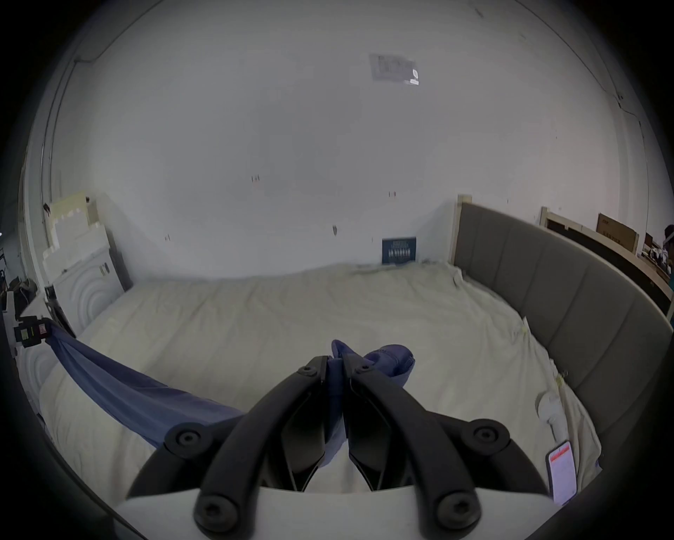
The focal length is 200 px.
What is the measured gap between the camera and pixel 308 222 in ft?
2.918

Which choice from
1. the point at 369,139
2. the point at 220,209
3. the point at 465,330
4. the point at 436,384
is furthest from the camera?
the point at 220,209

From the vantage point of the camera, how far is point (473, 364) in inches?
14.31

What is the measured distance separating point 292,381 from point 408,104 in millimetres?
1032

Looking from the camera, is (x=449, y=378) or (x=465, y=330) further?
(x=465, y=330)

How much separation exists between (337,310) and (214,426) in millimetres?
586

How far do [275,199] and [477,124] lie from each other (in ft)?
3.582

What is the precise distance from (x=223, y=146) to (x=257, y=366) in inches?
36.23

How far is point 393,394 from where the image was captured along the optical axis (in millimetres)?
66

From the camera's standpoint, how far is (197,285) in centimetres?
88.1

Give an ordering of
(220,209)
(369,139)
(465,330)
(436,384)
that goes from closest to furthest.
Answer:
(436,384)
(465,330)
(369,139)
(220,209)

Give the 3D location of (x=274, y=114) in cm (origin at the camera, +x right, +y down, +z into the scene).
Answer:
(-27.5, -67.9, 66.7)

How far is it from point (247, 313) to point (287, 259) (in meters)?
0.385

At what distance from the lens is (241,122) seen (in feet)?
2.189

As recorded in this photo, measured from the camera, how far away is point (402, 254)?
3.171ft

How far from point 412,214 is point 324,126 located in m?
0.565

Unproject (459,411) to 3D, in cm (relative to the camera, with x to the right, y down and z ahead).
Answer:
(24.0, 27.6, 27.8)

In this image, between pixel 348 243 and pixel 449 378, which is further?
pixel 348 243

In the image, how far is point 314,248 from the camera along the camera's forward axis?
943 millimetres

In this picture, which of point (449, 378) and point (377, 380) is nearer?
point (377, 380)

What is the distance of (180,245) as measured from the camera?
906 millimetres

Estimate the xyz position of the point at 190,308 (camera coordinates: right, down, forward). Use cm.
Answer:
(-61.6, 15.9, 68.1)

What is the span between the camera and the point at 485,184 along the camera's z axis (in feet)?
2.615
